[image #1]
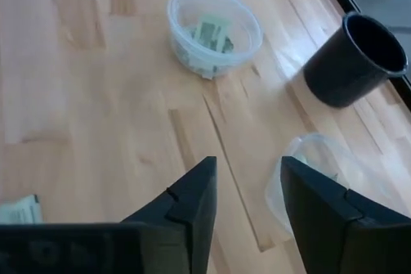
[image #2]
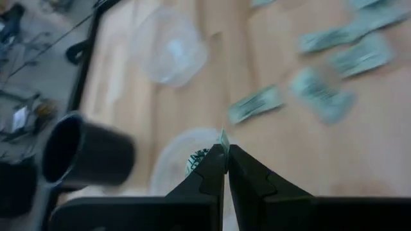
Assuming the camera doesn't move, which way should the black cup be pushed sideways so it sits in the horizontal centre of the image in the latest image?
Right
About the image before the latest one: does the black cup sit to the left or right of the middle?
Right
